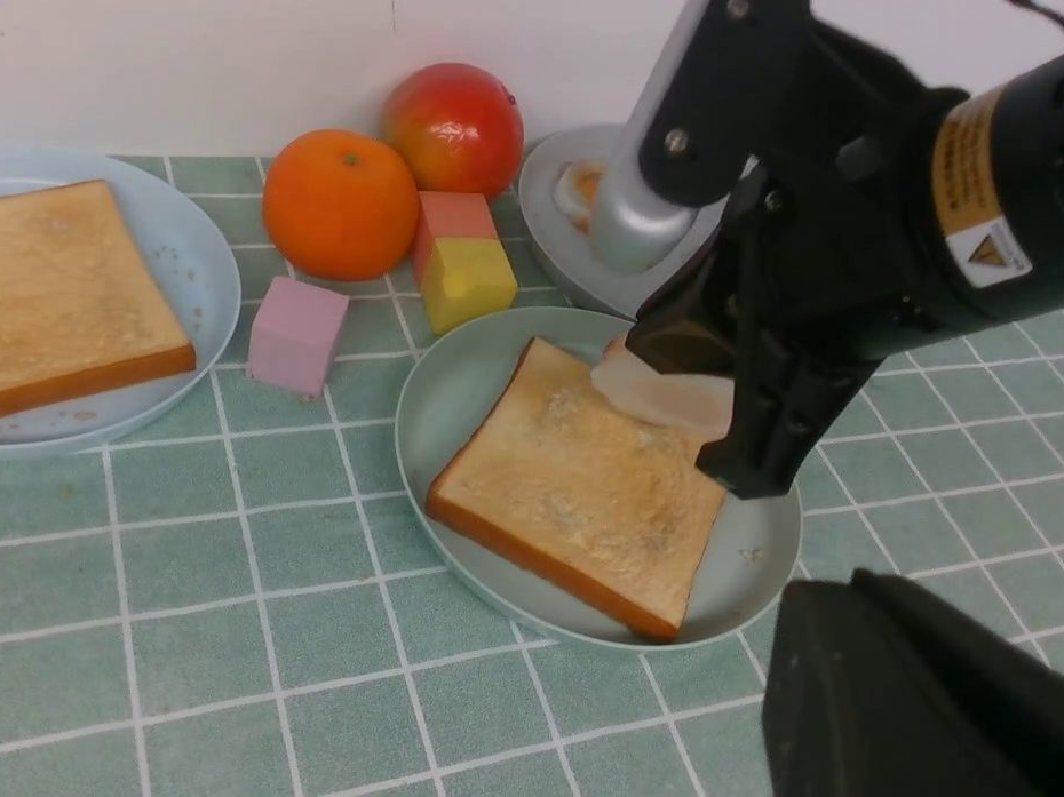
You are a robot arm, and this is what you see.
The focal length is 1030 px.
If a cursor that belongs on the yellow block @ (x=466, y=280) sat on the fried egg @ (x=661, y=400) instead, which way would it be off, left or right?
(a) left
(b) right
(b)
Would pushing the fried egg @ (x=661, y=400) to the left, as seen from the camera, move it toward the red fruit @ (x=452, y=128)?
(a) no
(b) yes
(b)
